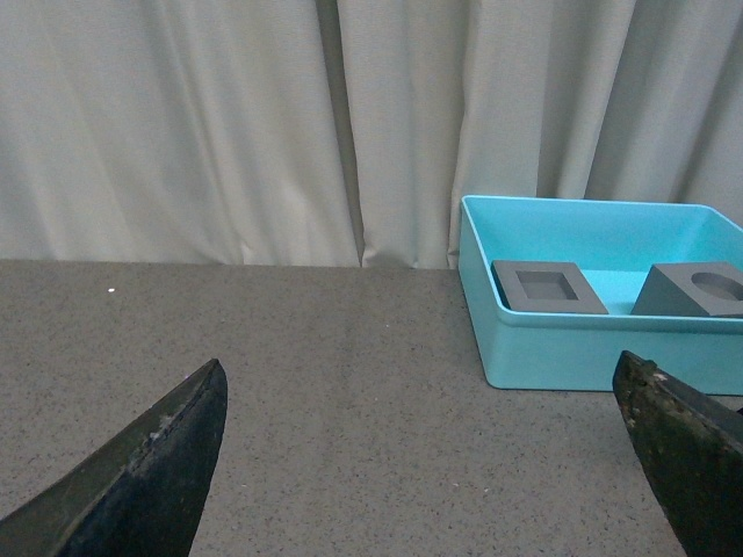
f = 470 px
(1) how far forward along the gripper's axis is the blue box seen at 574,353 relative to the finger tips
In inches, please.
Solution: 9.9 inches or so.
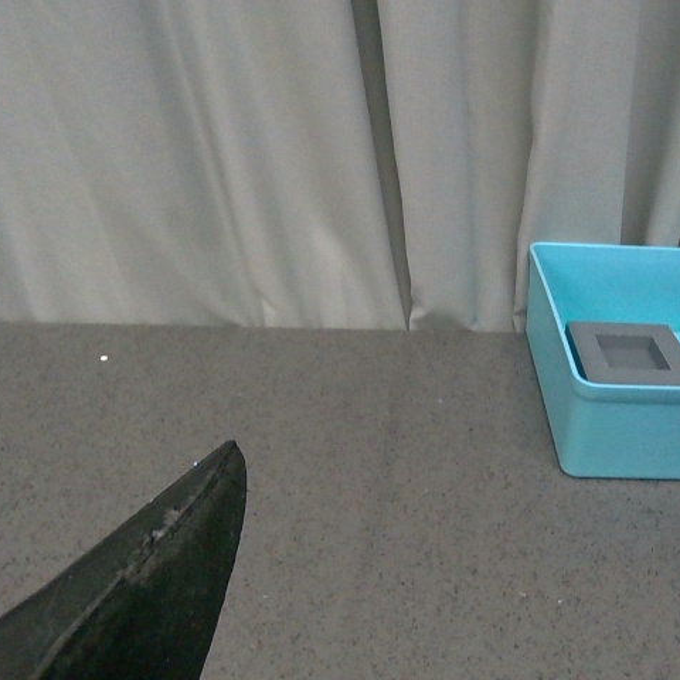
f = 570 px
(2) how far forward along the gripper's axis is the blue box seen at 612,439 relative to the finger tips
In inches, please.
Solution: 9.9 inches or so.
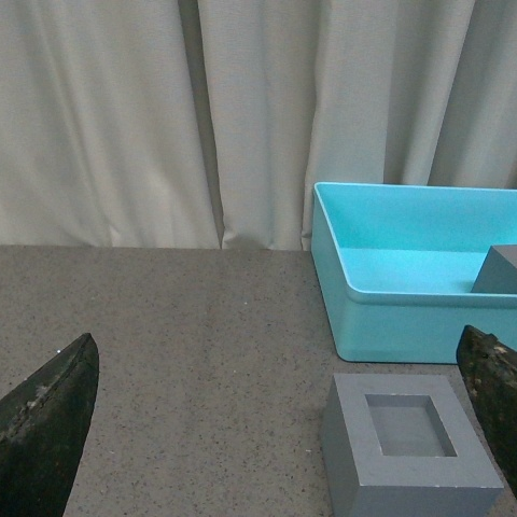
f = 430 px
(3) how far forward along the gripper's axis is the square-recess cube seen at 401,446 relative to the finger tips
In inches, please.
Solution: 4.7 inches or so.
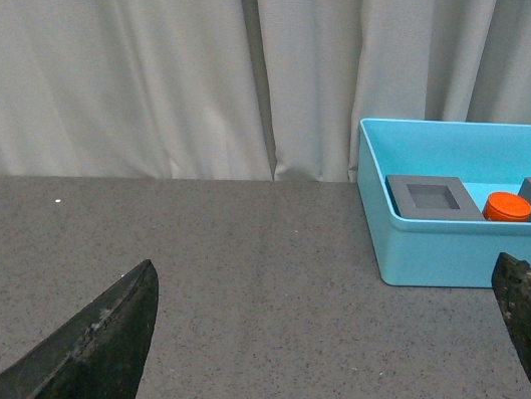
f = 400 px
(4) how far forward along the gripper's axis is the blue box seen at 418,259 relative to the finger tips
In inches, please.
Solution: 9.9 inches or so.
